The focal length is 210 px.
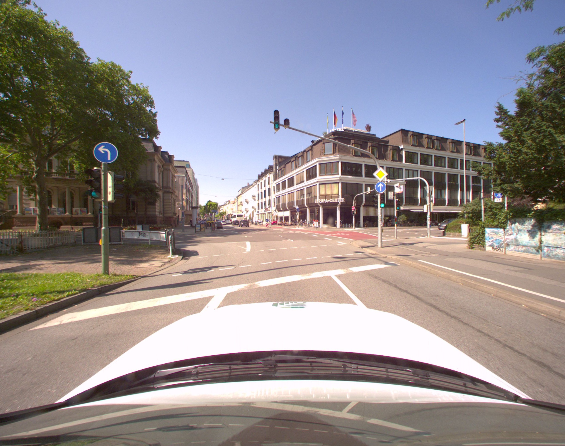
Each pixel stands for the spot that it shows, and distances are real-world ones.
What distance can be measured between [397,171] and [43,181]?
4912cm

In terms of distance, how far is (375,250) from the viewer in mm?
10545

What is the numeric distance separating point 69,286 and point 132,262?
11.5 ft

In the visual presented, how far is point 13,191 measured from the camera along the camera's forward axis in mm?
22764

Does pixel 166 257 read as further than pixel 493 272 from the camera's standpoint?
Yes

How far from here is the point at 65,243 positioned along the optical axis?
1188 cm

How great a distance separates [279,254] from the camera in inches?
378

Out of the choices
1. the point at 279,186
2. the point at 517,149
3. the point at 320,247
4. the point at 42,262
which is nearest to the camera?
the point at 517,149

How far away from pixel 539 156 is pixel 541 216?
8.30 feet

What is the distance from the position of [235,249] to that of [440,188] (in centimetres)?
4820

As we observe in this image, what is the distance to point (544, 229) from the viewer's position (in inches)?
292

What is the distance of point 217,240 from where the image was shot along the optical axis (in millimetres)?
15861

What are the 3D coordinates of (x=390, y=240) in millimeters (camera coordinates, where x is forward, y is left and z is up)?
(15654, -7687, -1375)

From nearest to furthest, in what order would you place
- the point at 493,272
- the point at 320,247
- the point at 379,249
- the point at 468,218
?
1. the point at 493,272
2. the point at 379,249
3. the point at 320,247
4. the point at 468,218

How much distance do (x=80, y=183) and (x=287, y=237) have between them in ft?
93.7

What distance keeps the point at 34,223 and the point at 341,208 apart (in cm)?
4173

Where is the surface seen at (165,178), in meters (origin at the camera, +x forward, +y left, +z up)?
(39.39, 22.53, 7.91)

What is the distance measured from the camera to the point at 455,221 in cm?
1912

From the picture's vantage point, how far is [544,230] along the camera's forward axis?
741 cm

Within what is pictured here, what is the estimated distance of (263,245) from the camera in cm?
1319

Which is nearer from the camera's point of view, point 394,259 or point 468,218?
point 394,259

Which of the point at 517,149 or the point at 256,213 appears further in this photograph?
the point at 256,213

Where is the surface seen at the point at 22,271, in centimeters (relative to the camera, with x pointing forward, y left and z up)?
(583, 728, -137)
